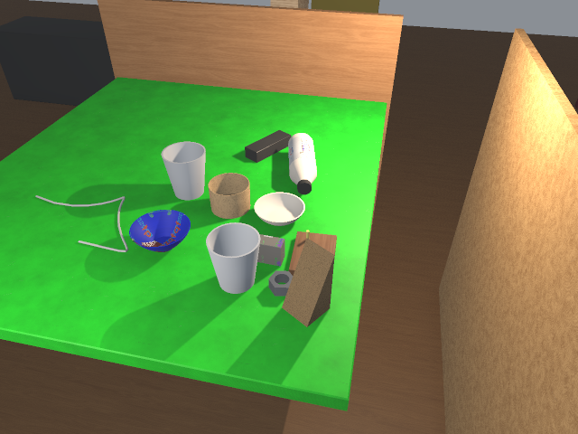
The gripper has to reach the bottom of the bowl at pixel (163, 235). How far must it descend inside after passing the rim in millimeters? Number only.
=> 39
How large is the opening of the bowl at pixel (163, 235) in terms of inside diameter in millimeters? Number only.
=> 105
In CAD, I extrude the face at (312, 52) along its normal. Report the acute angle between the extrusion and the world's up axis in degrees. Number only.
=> 90
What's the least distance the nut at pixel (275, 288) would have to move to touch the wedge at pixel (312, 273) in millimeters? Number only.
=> 9
